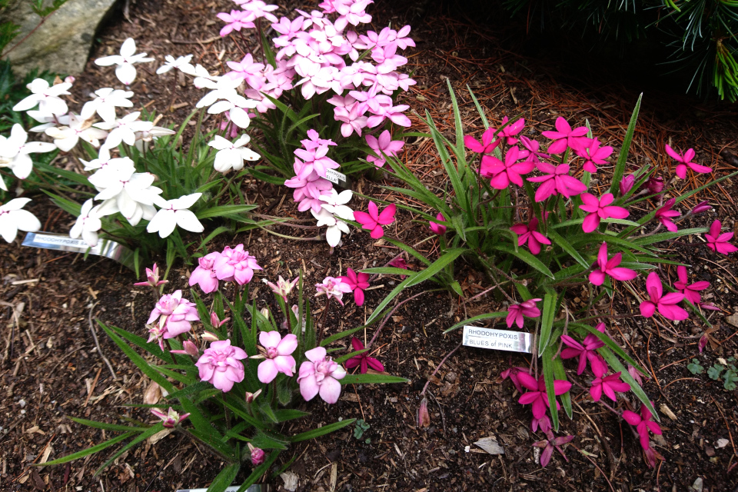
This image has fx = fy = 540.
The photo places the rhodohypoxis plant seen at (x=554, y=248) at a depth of 33.7 centimeters.
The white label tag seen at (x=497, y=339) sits 33.8 centimeters from the camera.
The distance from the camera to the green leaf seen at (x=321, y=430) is 30.0 centimeters.
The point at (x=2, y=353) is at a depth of 38.1 centimeters.
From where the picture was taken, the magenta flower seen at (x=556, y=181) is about 28.7 centimeters away.
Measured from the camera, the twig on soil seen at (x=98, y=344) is 38.0 centimeters away.
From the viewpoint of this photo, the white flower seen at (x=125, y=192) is 32.1 centimeters away.
